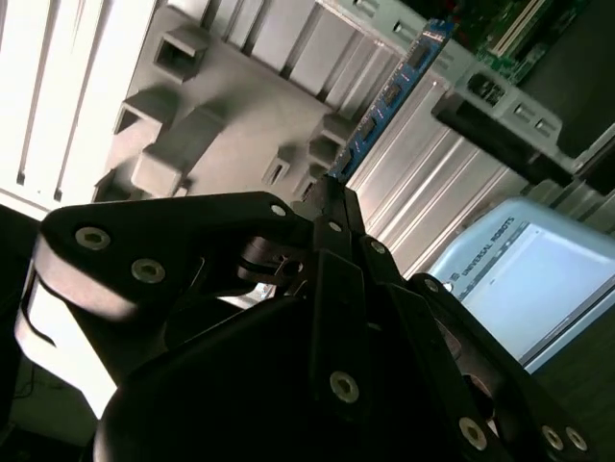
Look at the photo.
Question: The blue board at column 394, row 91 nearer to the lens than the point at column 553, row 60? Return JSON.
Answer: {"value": true}

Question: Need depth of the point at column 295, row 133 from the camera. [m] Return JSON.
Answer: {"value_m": 0.372}

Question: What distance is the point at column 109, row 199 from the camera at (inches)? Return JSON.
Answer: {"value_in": 16.0}

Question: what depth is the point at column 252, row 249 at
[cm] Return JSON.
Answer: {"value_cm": 10.9}

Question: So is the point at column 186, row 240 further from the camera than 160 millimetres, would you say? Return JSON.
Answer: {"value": false}

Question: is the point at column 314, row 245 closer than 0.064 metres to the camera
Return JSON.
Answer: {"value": false}

